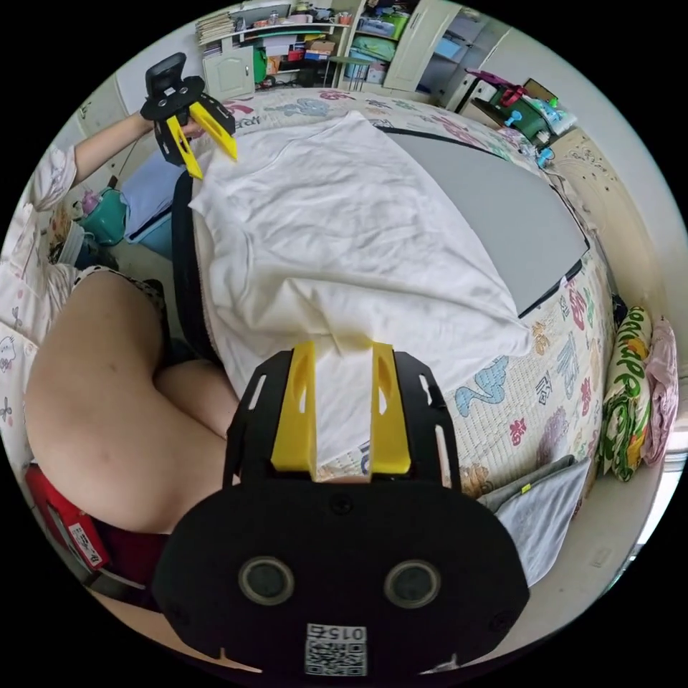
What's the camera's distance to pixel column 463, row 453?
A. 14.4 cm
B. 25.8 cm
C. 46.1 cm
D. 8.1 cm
B
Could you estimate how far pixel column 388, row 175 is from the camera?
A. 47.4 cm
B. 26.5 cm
B
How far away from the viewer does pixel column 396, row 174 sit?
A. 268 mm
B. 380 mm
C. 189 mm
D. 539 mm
A
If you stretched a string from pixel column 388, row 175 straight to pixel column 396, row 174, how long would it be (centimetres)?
1.8 cm
